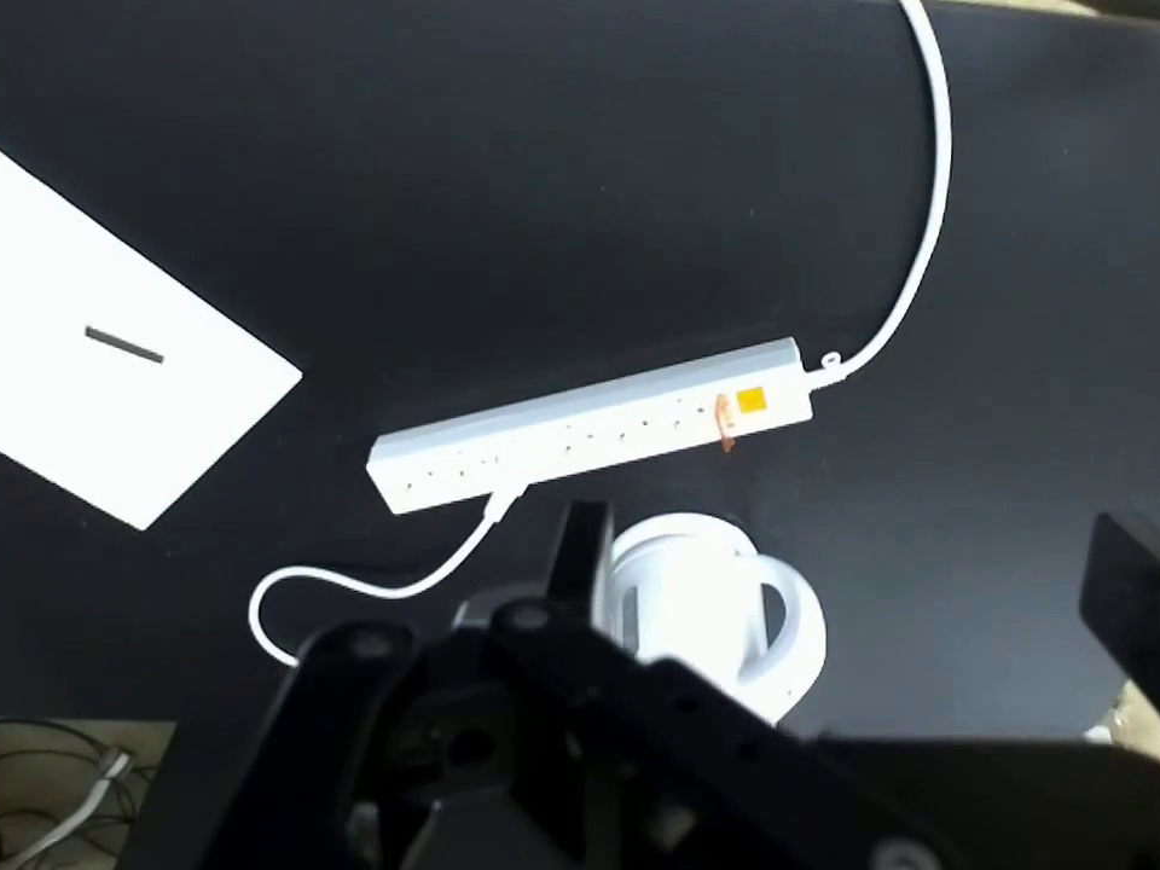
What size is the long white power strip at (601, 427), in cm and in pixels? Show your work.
Physical size ~ 32.5 cm
Endpoints: (375, 482), (807, 378)
Size in pixels = sqrt((807 - 375)**2 + (482 - 378)**2) = 444 px
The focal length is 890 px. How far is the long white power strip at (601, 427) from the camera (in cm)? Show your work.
Distance = focal length * physical size / size in pixels = 890 * 32.5 / 444 = 65.1 cm
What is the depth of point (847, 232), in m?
0.60
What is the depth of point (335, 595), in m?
0.76
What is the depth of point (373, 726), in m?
0.09
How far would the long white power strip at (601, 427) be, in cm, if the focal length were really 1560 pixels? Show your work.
Distance = focal length * physical size / size in pixels = 1560 * 32.5 / 444 = 114.2 cm
